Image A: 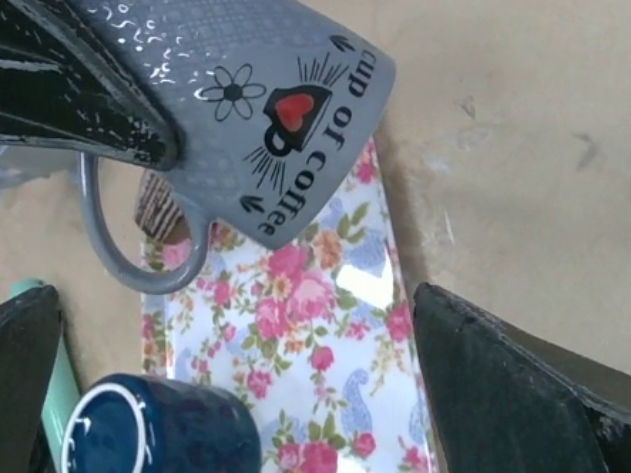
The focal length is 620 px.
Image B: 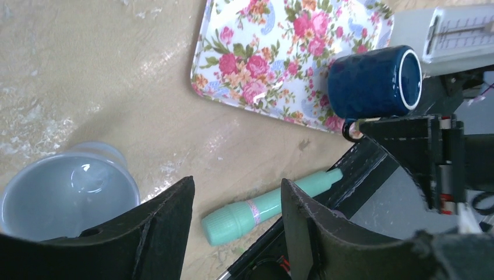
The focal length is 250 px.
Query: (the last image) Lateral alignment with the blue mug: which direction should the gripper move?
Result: right
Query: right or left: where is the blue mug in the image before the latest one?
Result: left
